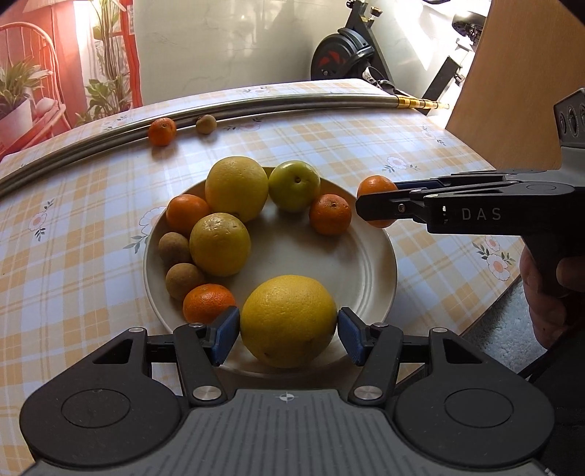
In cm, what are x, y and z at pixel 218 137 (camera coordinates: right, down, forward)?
(-9.5, -15.2, 34.7)

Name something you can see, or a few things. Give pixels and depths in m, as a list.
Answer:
- yellow citrus (288, 320): 0.118 m

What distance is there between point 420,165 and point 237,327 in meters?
0.354

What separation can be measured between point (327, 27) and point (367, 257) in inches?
65.38

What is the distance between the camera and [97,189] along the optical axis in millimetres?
264

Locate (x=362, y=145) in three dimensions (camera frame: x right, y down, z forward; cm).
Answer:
(10.9, -14.8, 36.7)

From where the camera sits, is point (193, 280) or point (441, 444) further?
point (193, 280)

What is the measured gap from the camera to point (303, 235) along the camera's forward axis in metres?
0.244

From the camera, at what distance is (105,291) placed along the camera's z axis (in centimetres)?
19.1

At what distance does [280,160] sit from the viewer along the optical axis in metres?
0.322

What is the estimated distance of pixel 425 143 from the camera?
40.8cm

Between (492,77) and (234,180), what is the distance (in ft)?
1.805

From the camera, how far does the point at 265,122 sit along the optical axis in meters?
0.381

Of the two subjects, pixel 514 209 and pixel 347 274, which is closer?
pixel 514 209

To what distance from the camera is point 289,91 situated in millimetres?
484

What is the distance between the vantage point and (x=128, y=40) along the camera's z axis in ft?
2.365

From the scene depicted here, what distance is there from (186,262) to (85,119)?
904mm

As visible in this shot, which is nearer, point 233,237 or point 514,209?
point 514,209
